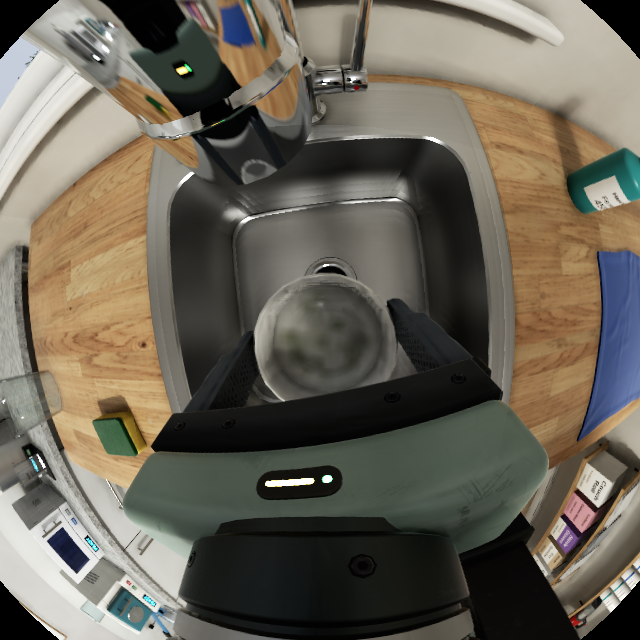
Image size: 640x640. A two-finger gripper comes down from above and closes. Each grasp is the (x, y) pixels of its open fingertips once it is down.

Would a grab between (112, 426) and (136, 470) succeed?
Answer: No

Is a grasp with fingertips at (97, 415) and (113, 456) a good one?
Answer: No

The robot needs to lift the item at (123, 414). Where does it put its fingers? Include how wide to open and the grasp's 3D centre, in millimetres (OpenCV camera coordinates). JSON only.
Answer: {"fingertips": [[116, 407], [143, 453]], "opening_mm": 82, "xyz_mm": [-296, 173, 280]}

